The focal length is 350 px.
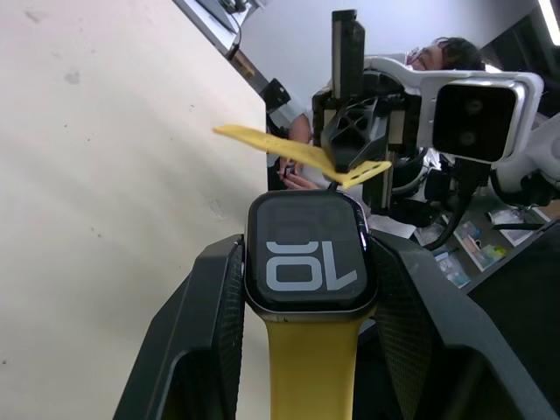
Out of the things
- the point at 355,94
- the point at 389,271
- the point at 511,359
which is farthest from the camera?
the point at 355,94

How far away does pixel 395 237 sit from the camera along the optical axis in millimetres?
92

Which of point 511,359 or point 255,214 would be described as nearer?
point 511,359

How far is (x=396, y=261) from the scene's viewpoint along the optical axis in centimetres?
7.6

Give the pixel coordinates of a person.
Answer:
(443,53)

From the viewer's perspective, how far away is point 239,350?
0.080 meters

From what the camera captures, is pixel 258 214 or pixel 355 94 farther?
pixel 355 94

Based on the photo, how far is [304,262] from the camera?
9.0cm

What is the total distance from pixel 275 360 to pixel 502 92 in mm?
166

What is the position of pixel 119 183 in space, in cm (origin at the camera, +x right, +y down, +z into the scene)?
(-9.2, -1.5, 19.9)

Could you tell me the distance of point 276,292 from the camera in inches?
3.34

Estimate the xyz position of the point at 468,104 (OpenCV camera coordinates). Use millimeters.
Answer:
(99, -55, 179)

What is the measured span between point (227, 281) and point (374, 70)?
0.589 ft

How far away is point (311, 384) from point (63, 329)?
10.2 centimetres

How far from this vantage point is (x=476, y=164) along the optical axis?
0.649 feet

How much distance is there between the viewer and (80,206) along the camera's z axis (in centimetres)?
17.0

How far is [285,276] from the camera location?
0.088 m

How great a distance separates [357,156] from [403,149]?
0.269ft
